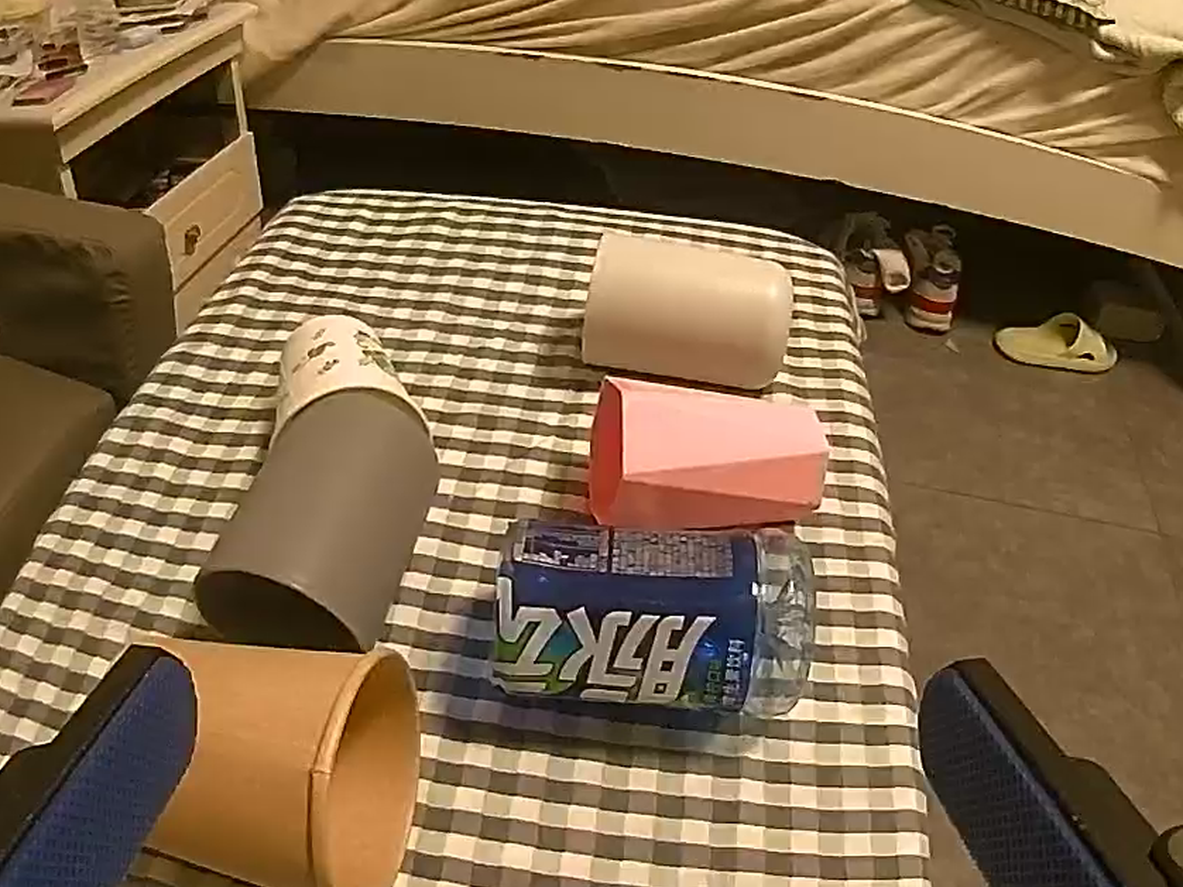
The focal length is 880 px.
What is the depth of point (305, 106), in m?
1.410
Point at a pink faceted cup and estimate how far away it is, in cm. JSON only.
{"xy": [705, 455], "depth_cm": 35.5}
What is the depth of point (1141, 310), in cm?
140.3
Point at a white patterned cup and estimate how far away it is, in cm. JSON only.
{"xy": [338, 363], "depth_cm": 37.1}
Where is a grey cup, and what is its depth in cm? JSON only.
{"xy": [331, 526], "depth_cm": 30.3}
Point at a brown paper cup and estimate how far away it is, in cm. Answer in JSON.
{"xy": [295, 773], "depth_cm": 21.2}
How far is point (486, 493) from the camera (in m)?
0.403
